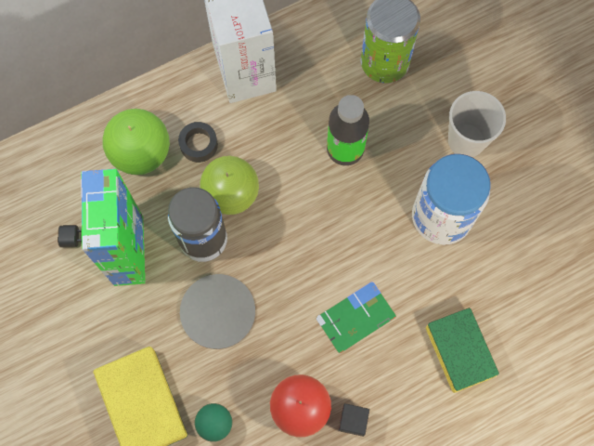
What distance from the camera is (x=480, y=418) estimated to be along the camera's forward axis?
3.553 ft

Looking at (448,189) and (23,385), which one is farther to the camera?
(23,385)

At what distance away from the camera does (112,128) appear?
111.6 cm

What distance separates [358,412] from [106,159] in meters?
0.460

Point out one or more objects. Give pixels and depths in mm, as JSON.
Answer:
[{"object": "ball", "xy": [213, 422], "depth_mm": 1039}, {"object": "box", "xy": [242, 46], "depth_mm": 1066}]

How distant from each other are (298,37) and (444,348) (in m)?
0.465

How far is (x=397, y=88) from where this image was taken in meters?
1.209

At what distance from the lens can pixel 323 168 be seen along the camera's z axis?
3.858 ft

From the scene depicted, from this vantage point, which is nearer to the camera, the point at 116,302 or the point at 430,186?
the point at 430,186

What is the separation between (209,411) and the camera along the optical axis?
104.6 cm

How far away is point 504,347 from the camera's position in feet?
3.634

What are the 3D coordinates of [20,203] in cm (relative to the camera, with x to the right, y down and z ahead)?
(-35.6, -2.5, 116.3)

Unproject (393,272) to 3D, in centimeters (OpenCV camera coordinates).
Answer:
(12.1, 6.2, 113.5)

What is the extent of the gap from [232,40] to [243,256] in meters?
0.271

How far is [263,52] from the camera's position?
3.588 feet

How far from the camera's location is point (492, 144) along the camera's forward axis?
1185 millimetres

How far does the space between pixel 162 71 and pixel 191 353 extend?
1.262 ft

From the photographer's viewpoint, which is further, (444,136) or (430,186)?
(444,136)
